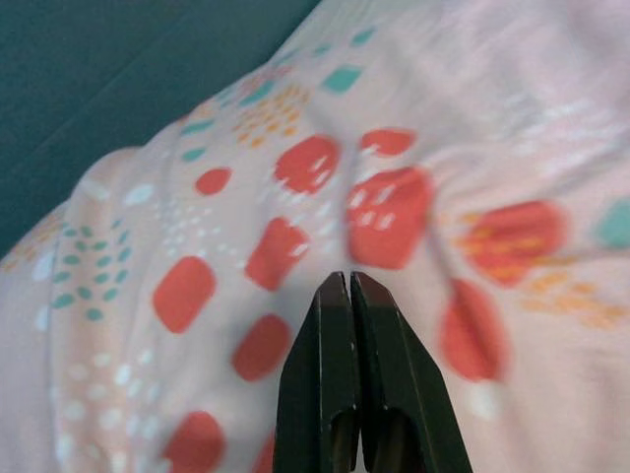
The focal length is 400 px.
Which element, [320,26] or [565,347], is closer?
[565,347]

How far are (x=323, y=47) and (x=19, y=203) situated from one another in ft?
0.99

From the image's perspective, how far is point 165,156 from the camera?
244 millimetres

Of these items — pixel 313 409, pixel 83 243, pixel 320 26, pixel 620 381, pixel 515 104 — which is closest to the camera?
pixel 313 409

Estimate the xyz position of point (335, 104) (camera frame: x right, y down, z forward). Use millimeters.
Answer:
(12, -66, 206)

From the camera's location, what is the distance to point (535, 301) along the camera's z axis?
0.12 meters

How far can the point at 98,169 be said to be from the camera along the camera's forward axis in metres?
0.26

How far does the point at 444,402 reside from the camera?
6.8 centimetres

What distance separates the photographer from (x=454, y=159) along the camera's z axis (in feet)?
0.50

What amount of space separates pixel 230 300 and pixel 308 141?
0.284 feet

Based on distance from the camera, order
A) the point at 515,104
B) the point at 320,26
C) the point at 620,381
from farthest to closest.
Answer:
the point at 320,26
the point at 515,104
the point at 620,381

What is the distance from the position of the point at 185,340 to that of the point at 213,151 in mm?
113

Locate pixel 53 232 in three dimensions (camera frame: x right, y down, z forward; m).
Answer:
(-0.151, 0.000, 0.231)

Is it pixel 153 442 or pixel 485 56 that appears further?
pixel 485 56

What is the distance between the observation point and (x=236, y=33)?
0.52 meters

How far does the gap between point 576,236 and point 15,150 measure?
41.6cm

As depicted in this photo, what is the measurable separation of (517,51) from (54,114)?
381 mm

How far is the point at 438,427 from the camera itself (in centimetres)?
6.4

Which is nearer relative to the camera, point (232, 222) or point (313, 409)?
point (313, 409)

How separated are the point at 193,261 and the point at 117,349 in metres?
0.04

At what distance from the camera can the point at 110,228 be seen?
0.672 feet

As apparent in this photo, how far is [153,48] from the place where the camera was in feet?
1.40

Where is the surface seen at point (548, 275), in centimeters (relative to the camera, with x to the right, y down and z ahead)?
(7.6, 1.4, 12.5)
